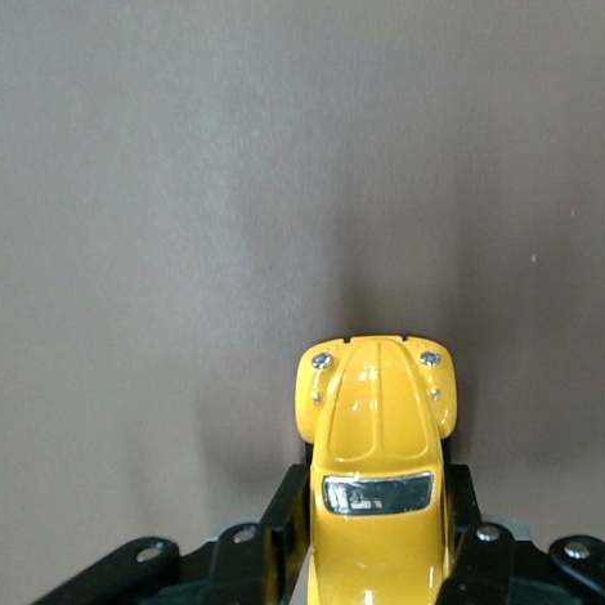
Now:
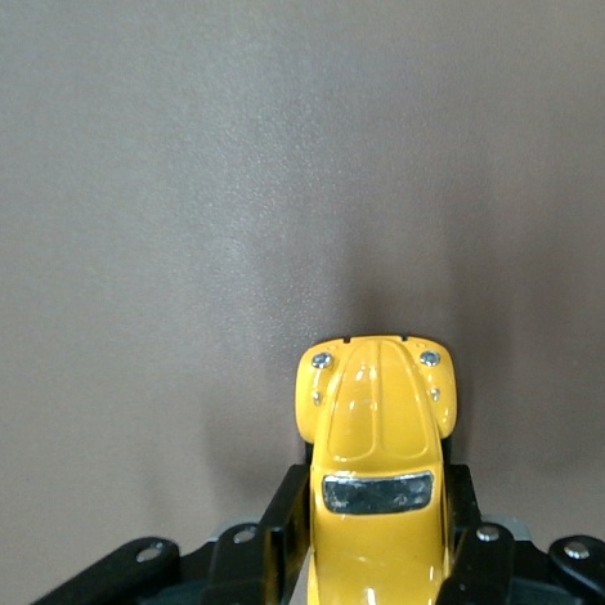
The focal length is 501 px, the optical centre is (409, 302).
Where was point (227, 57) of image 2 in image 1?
[246, 330]
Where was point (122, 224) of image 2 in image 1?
[141, 476]
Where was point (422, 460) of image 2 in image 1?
moved
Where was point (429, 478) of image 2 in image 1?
moved
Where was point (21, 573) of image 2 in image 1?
out of view
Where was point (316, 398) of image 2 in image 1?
moved
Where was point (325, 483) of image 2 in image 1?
moved
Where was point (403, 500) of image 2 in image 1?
moved
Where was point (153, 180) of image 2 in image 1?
[172, 438]
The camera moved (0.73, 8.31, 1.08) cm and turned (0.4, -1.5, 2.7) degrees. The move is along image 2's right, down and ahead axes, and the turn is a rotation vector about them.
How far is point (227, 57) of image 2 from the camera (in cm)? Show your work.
In image 1: (246, 330)
Lens distortion: small
Without the rotation = (246, 330) rotated by (-0.4, 1.5, -2.7) degrees = (262, 341)
Parallax in y = 341 - 57 = 284 px
Pixels from centre = 341 - 302 = 39 px
Depth = (focal length · move down - pixels from centre · move ahead) / parallax = (501 · 8.31 - 39 · 1.08) / 284 = (4163.31 - 42.12) / 284 = 4121.19 / 284 = 14.5 cm
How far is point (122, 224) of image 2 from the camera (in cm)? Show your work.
In image 1: (141, 476)
Lens distortion: small
Without the rotation = (141, 476) rotated by (-0.4, 1.5, -2.7) degrees = (165, 490)
Parallax in y = 490 - 224 = 266 px
Pixels from centre = 490 - 302 = 188 px
Depth = (focal length · move down - pixels from centre · move ahead) / parallax = (501 · 8.31 - 188 · 1.08) / 266 = (4163.31 - 203.04) / 266 = 3960.27 / 266 = 14.9 cm
